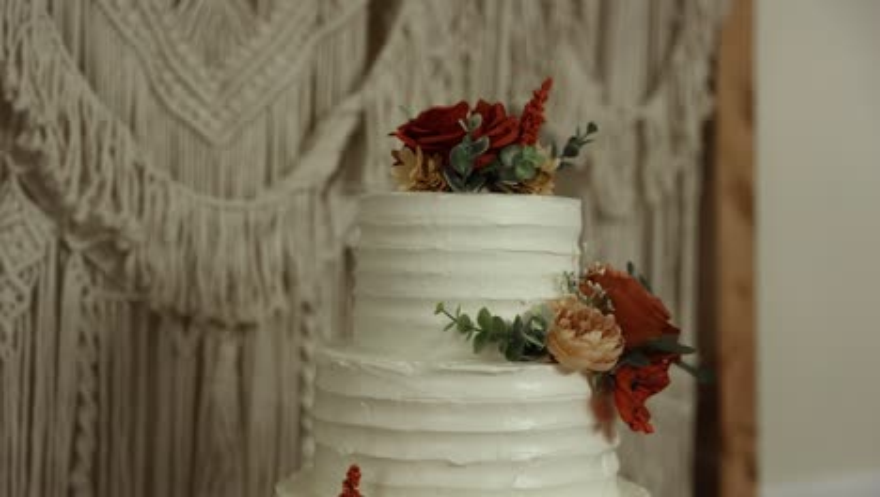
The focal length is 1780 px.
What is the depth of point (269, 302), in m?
1.508
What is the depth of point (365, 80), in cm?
155.7
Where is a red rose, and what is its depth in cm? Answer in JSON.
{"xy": [632, 307], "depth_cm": 118.2}
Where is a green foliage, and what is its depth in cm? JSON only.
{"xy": [502, 332], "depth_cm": 116.3}
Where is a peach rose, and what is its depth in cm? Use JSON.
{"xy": [583, 337], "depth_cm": 115.0}
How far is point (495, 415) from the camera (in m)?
1.143
